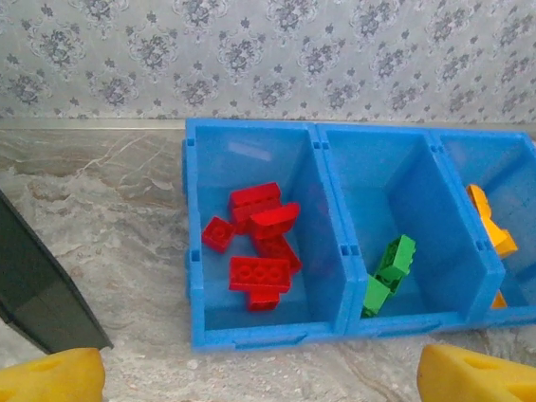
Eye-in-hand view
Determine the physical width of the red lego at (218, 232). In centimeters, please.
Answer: 3.5 cm.
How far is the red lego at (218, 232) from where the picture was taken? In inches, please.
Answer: 17.7 in.
